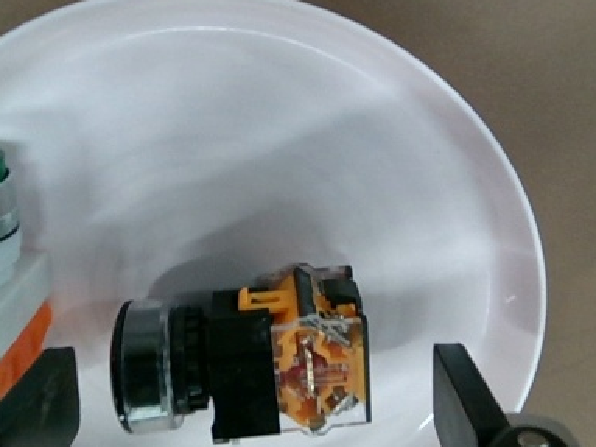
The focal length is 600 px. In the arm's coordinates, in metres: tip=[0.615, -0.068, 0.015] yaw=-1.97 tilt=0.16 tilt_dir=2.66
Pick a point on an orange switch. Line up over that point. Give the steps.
Orange switch: pixel (245, 368)
Spot straight below the gripper: (254, 355)
Offset right in the image ≈ -0.003 m
Offset up in the image ≈ 0.001 m
Image right, in the arm's axes = (cos(yaw), sin(yaw)) = (cos(-1.97), sin(-1.97)) = (-0.389, -0.921)
Image up, in the arm's axes = (-sin(yaw), cos(yaw)) = (0.921, -0.389)
Move = offset right × image right + offset up × image up = -0.003 × (-0.389, -0.921) + 0.001 × (0.921, -0.389) = (0.002, 0.002) m
Goal = tip + move = (0.615, -0.068) + (0.002, 0.002) = (0.617, -0.066) m
Distance to move = √(0.002² + 0.002²) = 0.003 m
Lined up before moving (within 0.02 m)? 0.003 < 0.02, so yes
